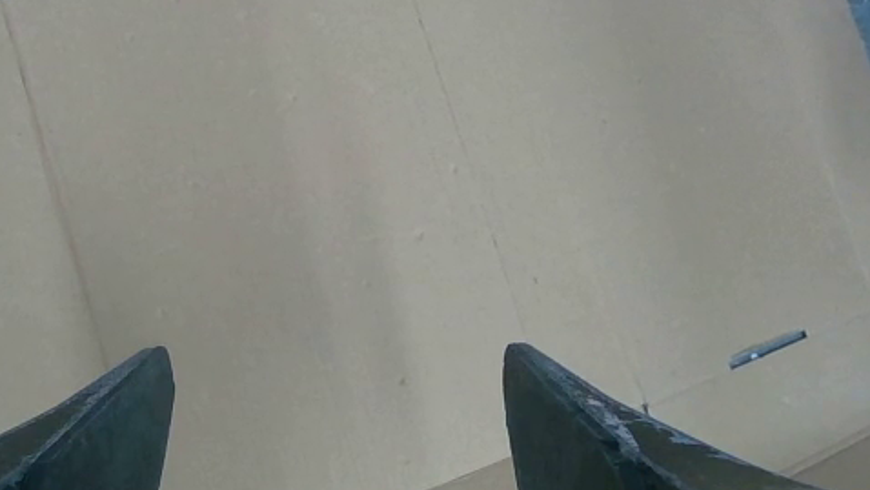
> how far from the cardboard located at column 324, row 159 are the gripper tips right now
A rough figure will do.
Approx. 0.19 m.
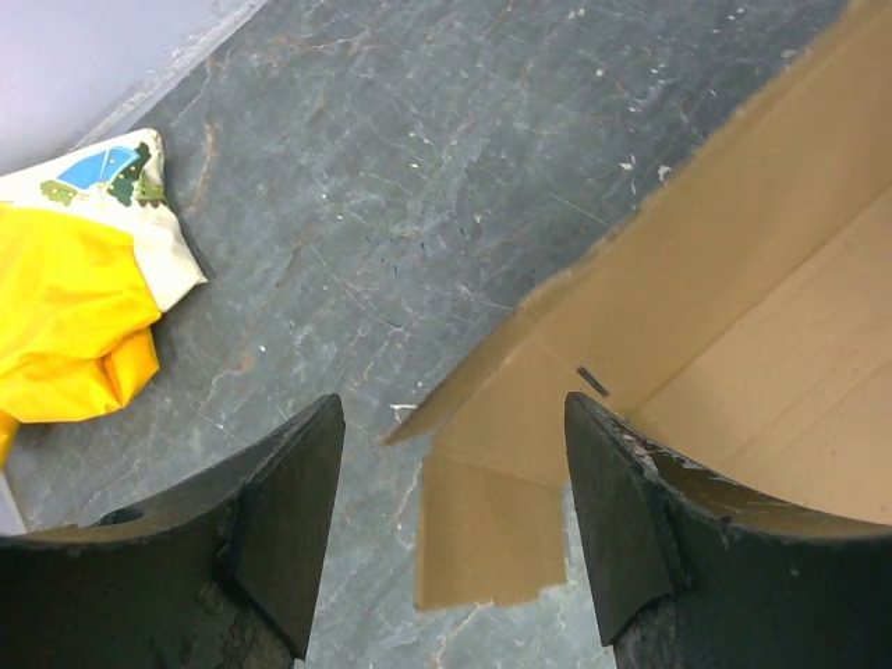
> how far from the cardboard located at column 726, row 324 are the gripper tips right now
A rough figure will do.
Approx. 0.26 m.
